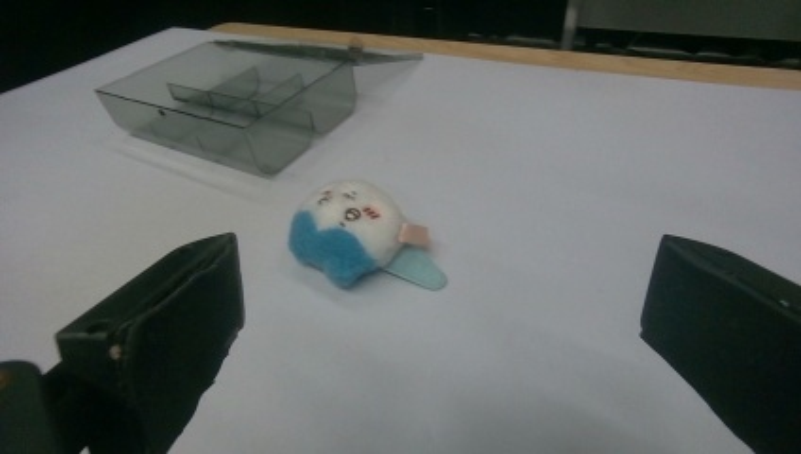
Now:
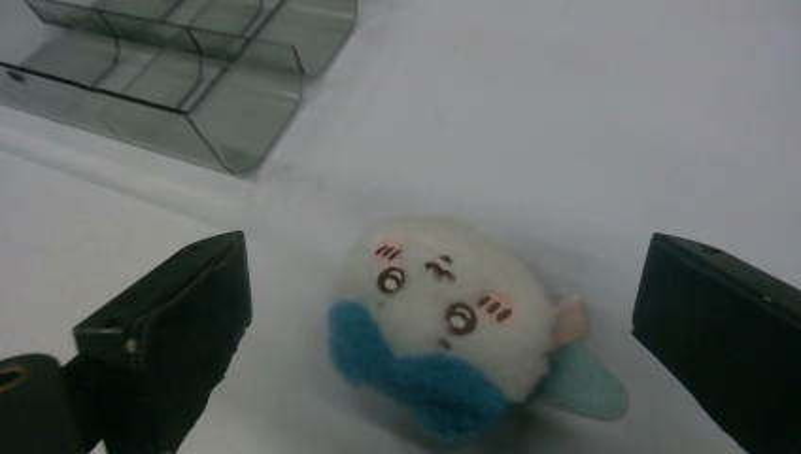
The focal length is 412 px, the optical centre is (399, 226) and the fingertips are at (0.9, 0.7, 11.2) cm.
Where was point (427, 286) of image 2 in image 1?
[341, 201]
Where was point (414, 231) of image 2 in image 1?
[343, 182]
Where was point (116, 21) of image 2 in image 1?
[216, 98]
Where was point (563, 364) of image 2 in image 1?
[413, 259]
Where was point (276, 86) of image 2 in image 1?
[296, 135]
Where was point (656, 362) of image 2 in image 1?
[469, 267]
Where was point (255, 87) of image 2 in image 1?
[283, 135]
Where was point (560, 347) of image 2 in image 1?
[407, 243]
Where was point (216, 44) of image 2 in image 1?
[268, 112]
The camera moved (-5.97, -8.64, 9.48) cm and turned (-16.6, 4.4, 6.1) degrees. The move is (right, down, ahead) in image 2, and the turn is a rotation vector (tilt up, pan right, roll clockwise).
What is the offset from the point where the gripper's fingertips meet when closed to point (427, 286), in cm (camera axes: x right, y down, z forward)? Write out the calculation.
Match in image 1: (341, 201)
Lens distortion: small
Without the rotation = (341, 201) rotated by (16.6, -4.4, -6.1) degrees = (294, 83)
Shift in y = 83 − 286 = -203 px
Pixels from centre = 83 − 226 = -143 px
Depth = (focal length × move down − pixels from centre × move ahead) ÷ shift = (412 × (-8.64) − (-143) × 9.48) ÷ (-203) = (-3559.68 − (-1355.64)) ÷ (-203) = -2204.04 ÷ (-203) = 10.9 cm
Right of the camera = (x − centre x) × depth ÷ focal length = (427 − 399) × 10.9 ÷ 412 = 0.7 cm
Down from the camera = (y − centre y) × depth ÷ focal length = (286 − 226) × 10.9 ÷ 412 = 1.6 cm
From the fingertips = (right, down, depth) − fingertips = (0.7, 1.6, 10.9) − (0.9, 0.7, 11.2) = (-0.2, 0.9, -0.3) cm
Between the fingers? yes
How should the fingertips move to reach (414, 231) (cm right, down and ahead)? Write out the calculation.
Match in image 1: (343, 182)
Lens distortion: small
Without the rotation = (343, 182) rotated by (16.6, -4.4, -6.1) degrees = (293, 61)
Shift in y = 61 − 231 = -170 px
Pixels from centre = 61 − 226 = -165 px
Depth = (focal length × move down − pixels from centre × move ahead) ÷ shift = (412 × (-8.64) − (-165) × 9.48) ÷ (-170) = (-3559.68 − (-1564.2)) ÷ (-170) = -1995.48 ÷ (-170) = 11.7 cm
Right of the camera = (x − centre x) × depth ÷ focal length = (414 − 399) × 11.7 ÷ 412 = 0.4 cm
Down from the camera = (y − centre y) × depth ÷ focal length = (231 − 226) × 11.7 ÷ 412 = 0.1 cm
From the fingertips = (right, down, depth) − fingertips = (0.4, 0.1, 11.7) − (0.9, 0.7, 11.2) = (-0.5, -0.6, 0.5) cm
Between the fingers? maybe
